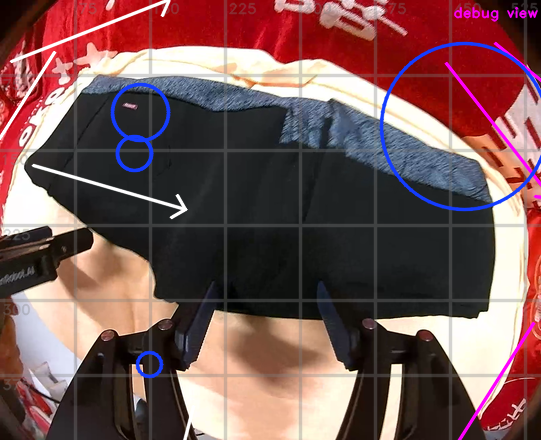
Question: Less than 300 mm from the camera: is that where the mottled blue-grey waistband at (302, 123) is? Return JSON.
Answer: {"estimate": true}

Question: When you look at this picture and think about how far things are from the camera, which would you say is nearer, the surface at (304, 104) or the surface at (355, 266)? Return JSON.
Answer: {"estimate": "surface at (355, 266)"}

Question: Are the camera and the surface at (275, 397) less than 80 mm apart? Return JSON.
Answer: {"estimate": false}

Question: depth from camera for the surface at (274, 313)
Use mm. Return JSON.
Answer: {"estimate_mm": 119}

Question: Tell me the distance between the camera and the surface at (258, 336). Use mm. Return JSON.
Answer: {"estimate_mm": 142}

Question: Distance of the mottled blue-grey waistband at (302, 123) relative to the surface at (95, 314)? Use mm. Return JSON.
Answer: {"estimate_mm": 271}

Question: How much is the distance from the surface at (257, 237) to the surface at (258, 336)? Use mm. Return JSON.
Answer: {"estimate_mm": 77}

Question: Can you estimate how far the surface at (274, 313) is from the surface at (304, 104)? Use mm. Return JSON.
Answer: {"estimate_mm": 167}

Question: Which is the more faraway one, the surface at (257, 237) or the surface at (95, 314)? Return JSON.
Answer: {"estimate": "surface at (95, 314)"}

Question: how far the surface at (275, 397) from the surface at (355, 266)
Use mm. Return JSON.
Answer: {"estimate_mm": 127}

